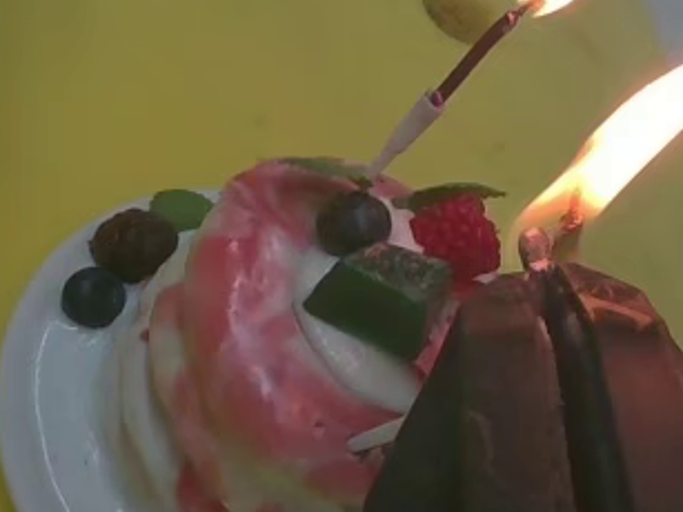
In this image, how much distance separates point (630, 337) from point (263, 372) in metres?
0.10

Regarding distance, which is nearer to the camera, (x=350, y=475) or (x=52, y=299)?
(x=350, y=475)

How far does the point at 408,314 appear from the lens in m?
0.16

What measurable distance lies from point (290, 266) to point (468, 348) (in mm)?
99

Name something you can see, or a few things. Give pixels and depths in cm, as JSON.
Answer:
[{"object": "burning match", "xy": [541, 241], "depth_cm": 10.7}]

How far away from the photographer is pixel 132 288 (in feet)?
0.71

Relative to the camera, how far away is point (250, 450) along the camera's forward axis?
165 mm

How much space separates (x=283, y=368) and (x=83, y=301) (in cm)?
7.0

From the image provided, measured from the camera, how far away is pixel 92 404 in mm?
201

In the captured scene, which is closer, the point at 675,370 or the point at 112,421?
the point at 675,370

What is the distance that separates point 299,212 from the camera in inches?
7.17

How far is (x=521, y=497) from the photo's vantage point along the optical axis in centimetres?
6.3

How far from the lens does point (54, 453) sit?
195mm

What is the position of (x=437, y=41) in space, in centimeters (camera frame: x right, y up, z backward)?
(4.2, 9.4, -37.4)

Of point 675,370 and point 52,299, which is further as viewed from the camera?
point 52,299

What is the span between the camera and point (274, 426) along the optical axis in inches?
6.40

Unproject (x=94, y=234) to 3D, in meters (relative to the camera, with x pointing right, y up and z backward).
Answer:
(-0.060, 0.006, -0.224)
